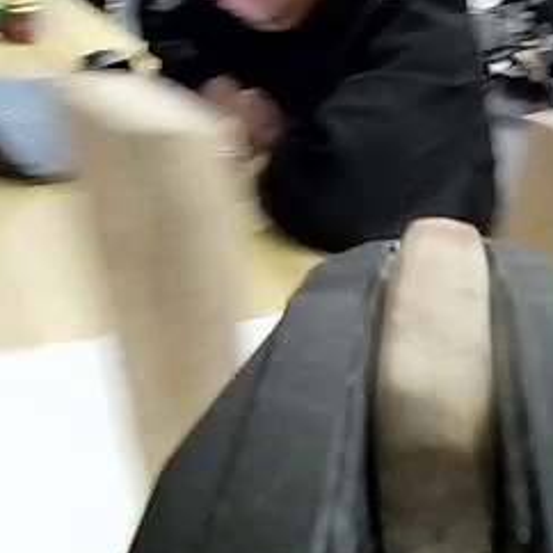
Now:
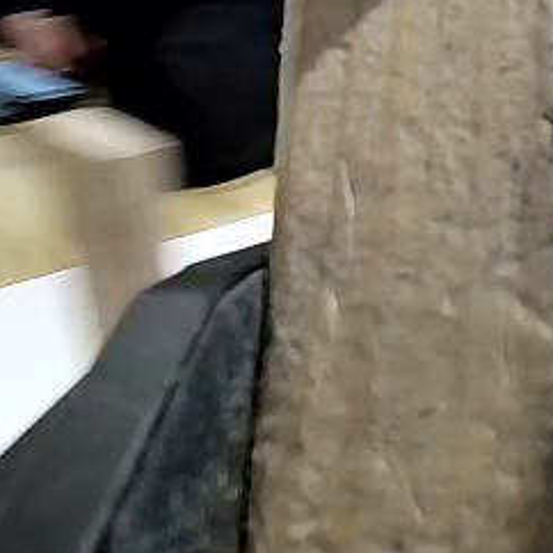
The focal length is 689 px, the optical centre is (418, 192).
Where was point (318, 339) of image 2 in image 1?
moved
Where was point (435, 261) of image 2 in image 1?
moved
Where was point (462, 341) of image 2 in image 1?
moved
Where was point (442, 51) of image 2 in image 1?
moved
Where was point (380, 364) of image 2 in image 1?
moved
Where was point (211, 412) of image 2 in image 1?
on the gripper
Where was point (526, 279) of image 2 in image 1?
moved
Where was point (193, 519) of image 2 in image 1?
on the gripper
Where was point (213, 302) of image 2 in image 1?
on the gripper
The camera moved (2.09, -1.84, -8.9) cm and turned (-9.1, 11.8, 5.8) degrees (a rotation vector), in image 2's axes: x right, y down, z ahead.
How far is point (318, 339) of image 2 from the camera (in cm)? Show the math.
Match in image 1: it moved, so can't triangulate
Depth ≈ 7.5 cm
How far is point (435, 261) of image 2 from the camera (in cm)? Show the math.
Match in image 1: it moved, so can't triangulate
Depth ≈ 7.8 cm
